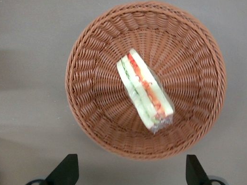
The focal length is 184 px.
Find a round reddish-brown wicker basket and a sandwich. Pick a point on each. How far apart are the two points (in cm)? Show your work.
Round reddish-brown wicker basket: at (89, 77), depth: about 36.9 cm
Sandwich: at (145, 94), depth: about 28.7 cm
Difference across the image: about 11.9 cm
Depth difference = 36.9 - 28.7 = 8.2 cm
Distance = sqrt(difference across the image^2 + depth difference^2) = sqrt(11.9^2 + 8.2^2) = 14.5 cm
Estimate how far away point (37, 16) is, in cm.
36.0
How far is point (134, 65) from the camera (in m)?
0.317
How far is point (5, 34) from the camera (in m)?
0.369
